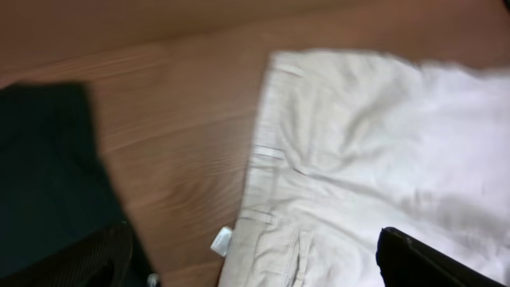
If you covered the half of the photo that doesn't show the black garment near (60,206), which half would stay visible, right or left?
left
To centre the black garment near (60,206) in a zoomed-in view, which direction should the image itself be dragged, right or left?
right
